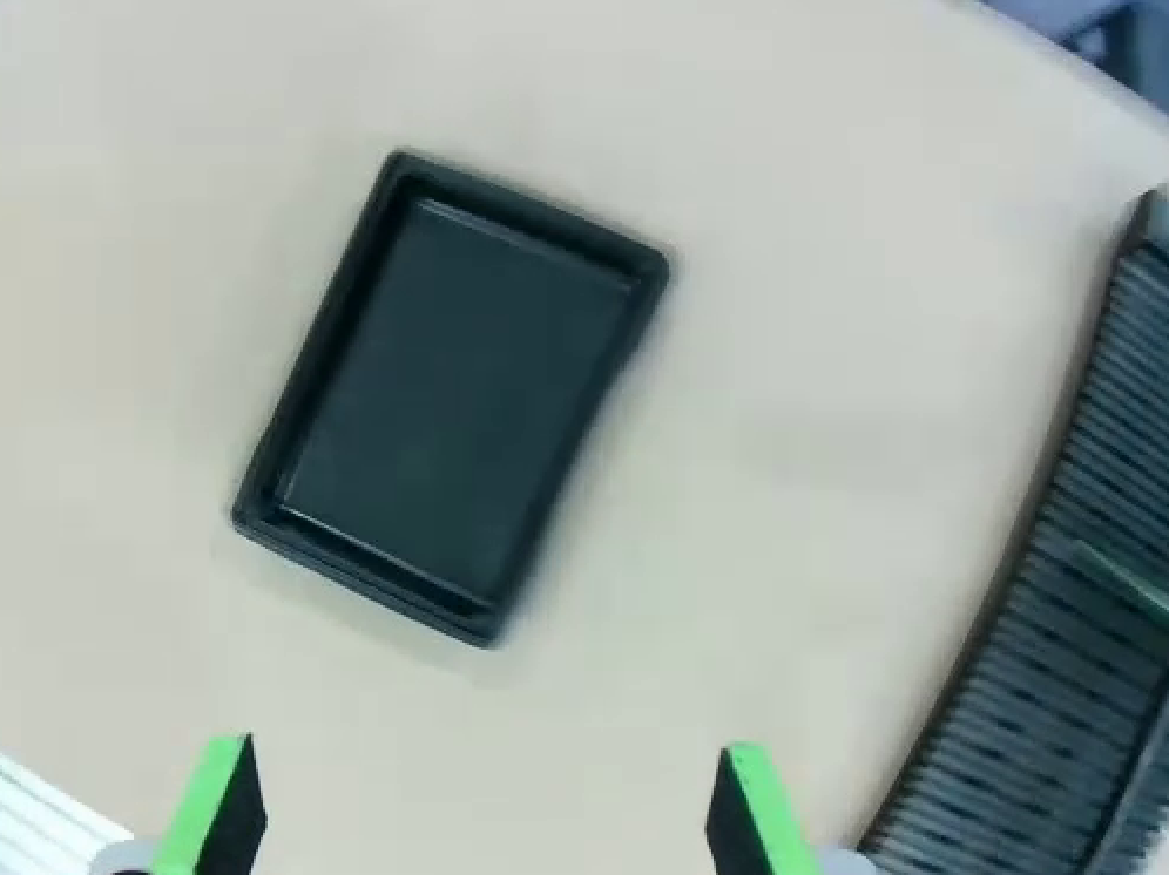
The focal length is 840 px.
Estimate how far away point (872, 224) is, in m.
0.35
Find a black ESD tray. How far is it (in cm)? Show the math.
Pixel: (484, 313)
Edges: (358, 589), (535, 201)
Size in pixels = sqrt((535 - 358)^2 + (589 - 201)^2) = 426 px
Real size ≈ 18.7 cm
Depth = focal length * real size / size in pixels = 840 * 18.7 / 426 = 36.9 cm
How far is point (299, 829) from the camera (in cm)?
41.4
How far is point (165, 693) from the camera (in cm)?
42.0
